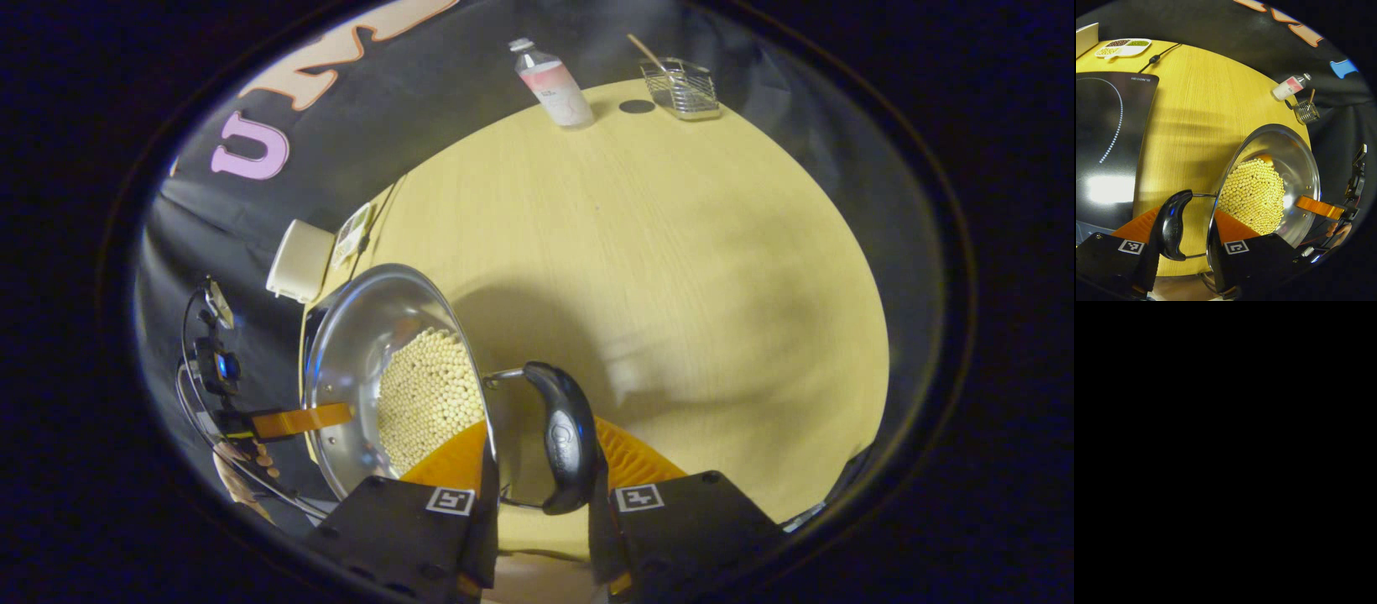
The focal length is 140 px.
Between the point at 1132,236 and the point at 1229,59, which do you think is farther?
the point at 1229,59

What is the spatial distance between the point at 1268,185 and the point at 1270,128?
0.117 metres

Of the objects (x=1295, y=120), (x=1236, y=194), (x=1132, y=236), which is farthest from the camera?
(x=1295, y=120)

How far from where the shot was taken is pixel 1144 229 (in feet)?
0.236

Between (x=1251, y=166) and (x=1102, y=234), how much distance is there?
0.684 ft

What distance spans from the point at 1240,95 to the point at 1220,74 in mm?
81

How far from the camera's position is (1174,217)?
0.087 metres

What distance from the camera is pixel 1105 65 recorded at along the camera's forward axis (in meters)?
0.133

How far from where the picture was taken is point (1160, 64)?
20.6 cm

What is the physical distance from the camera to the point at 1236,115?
268 millimetres

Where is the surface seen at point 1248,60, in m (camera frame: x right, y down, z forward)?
(0.101, -0.321, 0.336)

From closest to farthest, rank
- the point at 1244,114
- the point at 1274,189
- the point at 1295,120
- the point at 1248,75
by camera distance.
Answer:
the point at 1274,189
the point at 1244,114
the point at 1248,75
the point at 1295,120

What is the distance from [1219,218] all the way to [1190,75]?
0.289 metres

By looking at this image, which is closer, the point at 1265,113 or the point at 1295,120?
the point at 1265,113

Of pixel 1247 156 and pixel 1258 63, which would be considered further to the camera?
pixel 1258 63

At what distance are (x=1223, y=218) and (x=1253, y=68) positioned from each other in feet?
1.586

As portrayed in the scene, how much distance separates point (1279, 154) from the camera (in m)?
0.223

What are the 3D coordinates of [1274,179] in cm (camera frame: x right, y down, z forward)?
(9.1, 5.8, 23.1)

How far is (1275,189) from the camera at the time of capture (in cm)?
22.9

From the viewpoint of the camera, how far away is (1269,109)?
353mm

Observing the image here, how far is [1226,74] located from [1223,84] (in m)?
0.054

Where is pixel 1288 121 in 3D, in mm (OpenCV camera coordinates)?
(219, -109, 409)

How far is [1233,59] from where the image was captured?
1.116 feet
